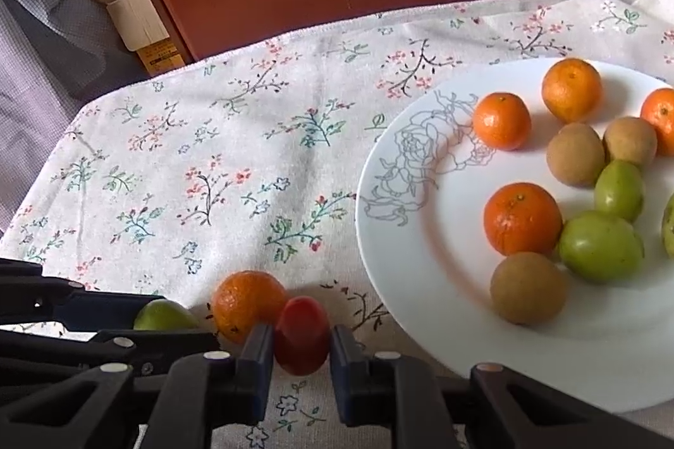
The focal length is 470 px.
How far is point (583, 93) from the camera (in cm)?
19.6
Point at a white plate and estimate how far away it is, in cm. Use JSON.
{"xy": [639, 342], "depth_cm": 13.5}
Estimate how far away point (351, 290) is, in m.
0.204
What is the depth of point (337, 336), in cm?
12.9
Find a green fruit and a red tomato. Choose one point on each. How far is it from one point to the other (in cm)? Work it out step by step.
Green fruit: at (600, 248), depth ≈ 14.8 cm
Red tomato: at (302, 325), depth ≈ 14.6 cm
Offset in the image plane ≈ 11.3 cm
Depth offset = 14.8 - 14.6 = 0.2 cm
Straight-line distance = sqrt(offset in the image plane^2 + depth offset^2) = sqrt(11.3^2 + 0.2^2) = 11.3 cm
